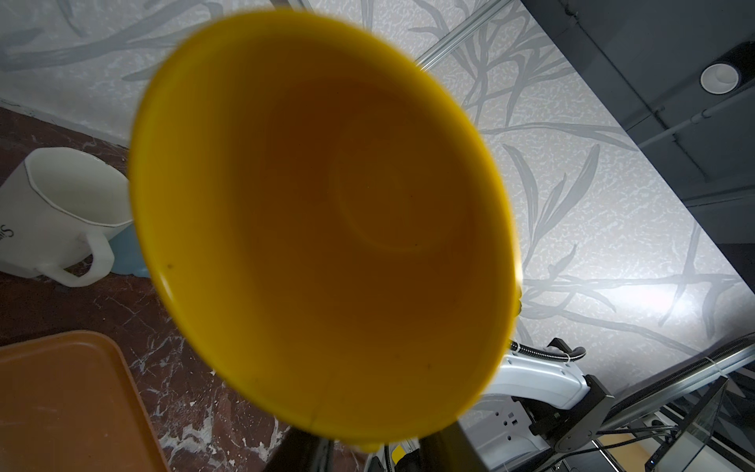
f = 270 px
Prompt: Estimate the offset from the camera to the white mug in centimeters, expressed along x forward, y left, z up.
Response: (27.2, 32.2, 4.0)

